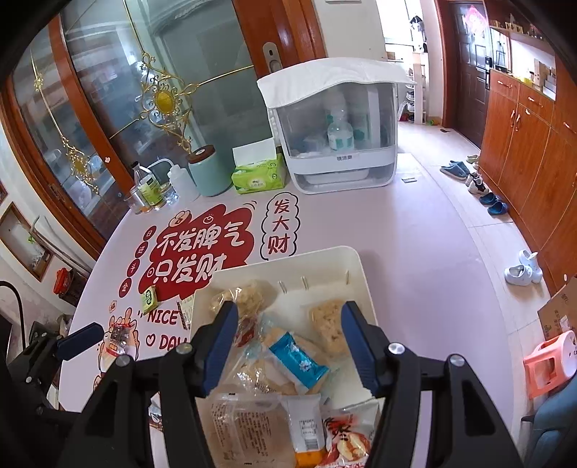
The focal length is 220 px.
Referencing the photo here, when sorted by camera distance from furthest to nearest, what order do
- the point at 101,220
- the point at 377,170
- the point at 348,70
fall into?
the point at 101,220 → the point at 377,170 → the point at 348,70

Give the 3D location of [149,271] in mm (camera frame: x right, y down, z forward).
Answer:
(-367, 62, 493)

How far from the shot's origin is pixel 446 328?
0.853ft

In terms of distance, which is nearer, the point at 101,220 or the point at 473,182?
the point at 101,220

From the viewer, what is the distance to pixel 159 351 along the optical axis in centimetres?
34.3

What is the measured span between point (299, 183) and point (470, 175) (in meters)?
1.78

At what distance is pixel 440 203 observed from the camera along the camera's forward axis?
41.2cm

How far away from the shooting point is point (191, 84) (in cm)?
45.3

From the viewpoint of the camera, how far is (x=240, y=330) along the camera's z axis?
302 mm

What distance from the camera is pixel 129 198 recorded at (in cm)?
66.9

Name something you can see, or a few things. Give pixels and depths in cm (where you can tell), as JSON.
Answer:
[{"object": "floor", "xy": [481, 217]}, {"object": "puffed snack bag", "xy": [330, 326], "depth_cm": 27.9}, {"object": "tray", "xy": [357, 268], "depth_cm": 29.1}, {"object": "blue packet", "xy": [299, 362], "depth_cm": 25.0}]

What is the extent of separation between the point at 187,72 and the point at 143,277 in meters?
0.58

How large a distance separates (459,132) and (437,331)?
10.151 feet

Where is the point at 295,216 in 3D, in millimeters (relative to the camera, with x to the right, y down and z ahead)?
(13, -70, 488)

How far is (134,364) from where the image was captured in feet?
0.20

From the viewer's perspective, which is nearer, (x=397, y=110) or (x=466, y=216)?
(x=397, y=110)

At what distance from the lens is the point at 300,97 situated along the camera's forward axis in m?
0.32

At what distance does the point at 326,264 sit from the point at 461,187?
71.36 inches
